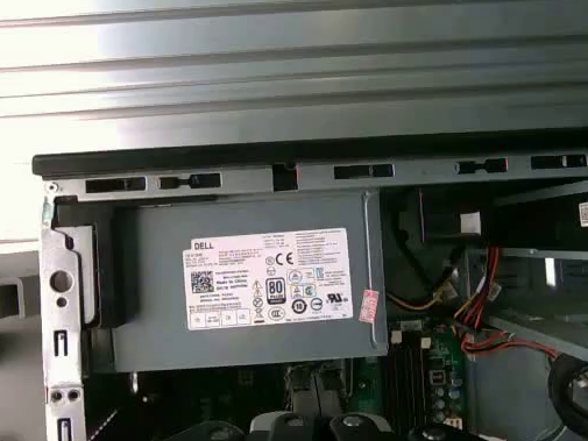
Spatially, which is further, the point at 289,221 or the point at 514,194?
the point at 514,194

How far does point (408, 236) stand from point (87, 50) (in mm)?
300

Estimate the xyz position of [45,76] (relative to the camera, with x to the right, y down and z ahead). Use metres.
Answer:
(-0.202, -0.118, 0.370)

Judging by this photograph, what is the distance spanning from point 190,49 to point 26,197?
0.179 meters

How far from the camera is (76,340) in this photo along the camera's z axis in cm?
19.4

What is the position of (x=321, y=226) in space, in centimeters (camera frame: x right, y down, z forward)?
(1.3, 0.3, 21.6)

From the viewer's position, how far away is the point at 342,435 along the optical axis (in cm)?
10.8

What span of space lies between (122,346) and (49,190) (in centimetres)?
7.8

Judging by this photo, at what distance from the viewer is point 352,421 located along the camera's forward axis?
4.58 inches

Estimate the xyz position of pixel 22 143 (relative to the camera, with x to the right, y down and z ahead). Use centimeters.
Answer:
(-22.0, -6.2, 36.6)

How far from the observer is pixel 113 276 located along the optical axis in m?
0.205

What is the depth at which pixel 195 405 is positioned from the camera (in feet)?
1.126

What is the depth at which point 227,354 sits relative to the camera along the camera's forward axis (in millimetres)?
212

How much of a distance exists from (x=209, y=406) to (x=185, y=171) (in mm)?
214

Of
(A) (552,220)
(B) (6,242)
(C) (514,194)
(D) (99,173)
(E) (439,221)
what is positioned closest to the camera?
(D) (99,173)

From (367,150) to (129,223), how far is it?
11.4 centimetres

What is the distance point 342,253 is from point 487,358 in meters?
0.222

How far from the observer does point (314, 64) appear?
0.380 m

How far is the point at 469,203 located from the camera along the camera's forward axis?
0.222m

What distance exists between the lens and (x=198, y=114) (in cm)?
37.4

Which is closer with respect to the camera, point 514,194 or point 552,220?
point 552,220

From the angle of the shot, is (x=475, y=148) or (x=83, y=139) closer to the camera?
(x=475, y=148)

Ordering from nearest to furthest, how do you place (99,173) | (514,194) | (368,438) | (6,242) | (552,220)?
(368,438)
(99,173)
(552,220)
(514,194)
(6,242)
